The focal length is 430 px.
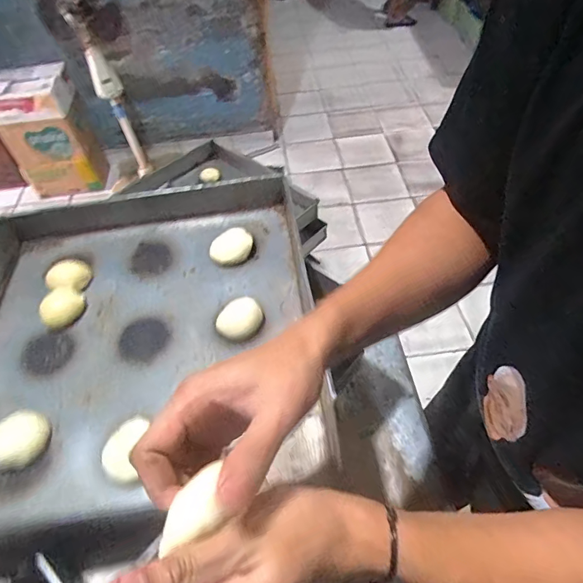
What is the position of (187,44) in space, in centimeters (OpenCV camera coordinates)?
(-47.2, -111.9, 193.7)

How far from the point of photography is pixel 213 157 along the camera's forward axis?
130.4cm

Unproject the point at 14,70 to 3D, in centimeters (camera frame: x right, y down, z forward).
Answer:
(-126.4, -101.0, 195.1)

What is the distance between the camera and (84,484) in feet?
1.516

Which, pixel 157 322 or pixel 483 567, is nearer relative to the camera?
pixel 483 567

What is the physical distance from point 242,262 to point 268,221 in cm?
8.9

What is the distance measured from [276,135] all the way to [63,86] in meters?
1.083

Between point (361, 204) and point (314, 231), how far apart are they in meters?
0.980

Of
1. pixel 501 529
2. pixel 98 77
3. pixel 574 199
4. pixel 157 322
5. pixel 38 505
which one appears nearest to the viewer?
pixel 574 199

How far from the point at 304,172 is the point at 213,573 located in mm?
2155

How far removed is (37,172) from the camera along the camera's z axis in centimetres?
224.5

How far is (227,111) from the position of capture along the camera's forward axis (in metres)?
2.265

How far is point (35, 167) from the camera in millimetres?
2211

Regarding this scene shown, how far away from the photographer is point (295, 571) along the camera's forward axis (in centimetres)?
22.3

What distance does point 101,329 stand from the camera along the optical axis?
57.9 centimetres

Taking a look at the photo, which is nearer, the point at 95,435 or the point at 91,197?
the point at 95,435

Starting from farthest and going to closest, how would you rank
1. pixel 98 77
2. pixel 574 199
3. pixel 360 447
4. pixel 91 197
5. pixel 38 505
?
pixel 91 197 → pixel 98 77 → pixel 360 447 → pixel 38 505 → pixel 574 199

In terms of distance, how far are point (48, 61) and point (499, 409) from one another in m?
2.365

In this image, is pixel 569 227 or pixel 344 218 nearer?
pixel 569 227

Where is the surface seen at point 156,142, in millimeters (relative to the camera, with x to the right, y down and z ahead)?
(-727, -803, 2308)

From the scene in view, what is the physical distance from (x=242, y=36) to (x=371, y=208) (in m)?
1.015

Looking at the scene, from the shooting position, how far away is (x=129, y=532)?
44.6 cm

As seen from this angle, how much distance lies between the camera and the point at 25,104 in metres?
1.916
